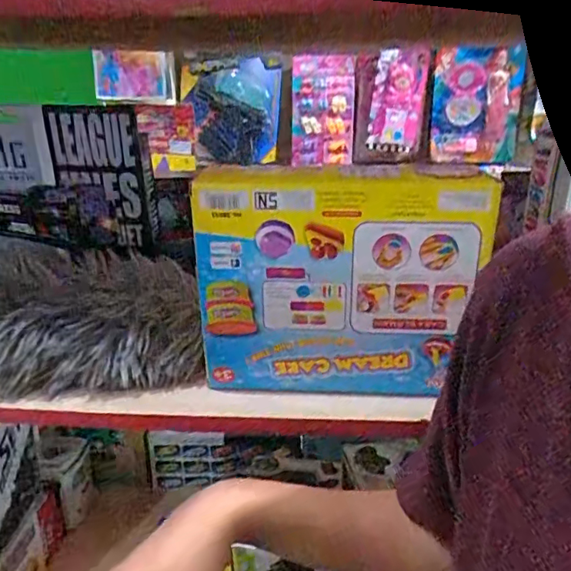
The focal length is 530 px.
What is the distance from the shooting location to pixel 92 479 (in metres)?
0.700

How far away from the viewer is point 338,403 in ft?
1.423

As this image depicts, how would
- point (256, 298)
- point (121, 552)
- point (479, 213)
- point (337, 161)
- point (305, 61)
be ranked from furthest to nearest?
point (337, 161) > point (305, 61) > point (121, 552) > point (256, 298) > point (479, 213)

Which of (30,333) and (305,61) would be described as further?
(305,61)

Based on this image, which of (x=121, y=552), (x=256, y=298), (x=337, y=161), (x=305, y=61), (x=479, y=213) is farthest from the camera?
(x=337, y=161)

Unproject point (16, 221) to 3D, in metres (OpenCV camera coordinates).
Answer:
(-0.270, -0.064, 0.527)

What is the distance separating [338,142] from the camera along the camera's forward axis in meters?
1.384

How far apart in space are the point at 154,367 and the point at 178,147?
976 mm

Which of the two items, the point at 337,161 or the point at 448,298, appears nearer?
the point at 448,298

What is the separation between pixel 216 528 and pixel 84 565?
414 millimetres

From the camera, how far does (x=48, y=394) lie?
1.445ft

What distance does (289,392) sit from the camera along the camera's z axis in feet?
1.455

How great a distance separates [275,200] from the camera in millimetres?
380

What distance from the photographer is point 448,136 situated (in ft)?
4.640

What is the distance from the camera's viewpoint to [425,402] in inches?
16.82

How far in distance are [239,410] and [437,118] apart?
47.09 inches

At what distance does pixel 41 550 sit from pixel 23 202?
1.305 feet

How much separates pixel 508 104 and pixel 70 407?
1.358 meters

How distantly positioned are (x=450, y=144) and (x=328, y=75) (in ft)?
1.265

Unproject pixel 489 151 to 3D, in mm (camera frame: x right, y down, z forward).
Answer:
(557, -367, 1437)

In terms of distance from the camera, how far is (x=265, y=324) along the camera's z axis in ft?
1.373

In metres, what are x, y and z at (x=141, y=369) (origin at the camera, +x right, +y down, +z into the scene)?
(-0.123, 0.072, 0.449)
